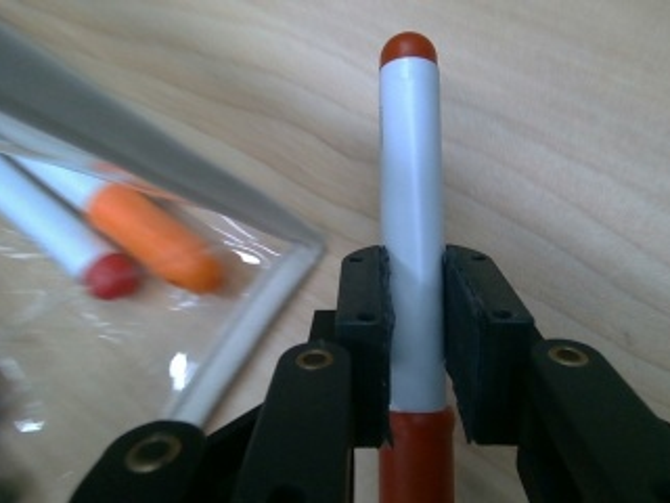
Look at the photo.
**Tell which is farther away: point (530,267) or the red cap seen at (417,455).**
Point (530,267).

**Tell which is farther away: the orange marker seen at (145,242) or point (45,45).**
Point (45,45).

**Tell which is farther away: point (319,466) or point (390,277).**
Point (390,277).

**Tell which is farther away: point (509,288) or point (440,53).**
Point (440,53).

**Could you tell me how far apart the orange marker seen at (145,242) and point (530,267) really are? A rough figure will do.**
Approx. 11 cm.

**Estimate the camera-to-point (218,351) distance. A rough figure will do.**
Approx. 13 cm.

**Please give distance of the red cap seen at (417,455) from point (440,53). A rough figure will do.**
Approx. 12 cm.

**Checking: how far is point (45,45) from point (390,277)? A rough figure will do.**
Approx. 17 cm.

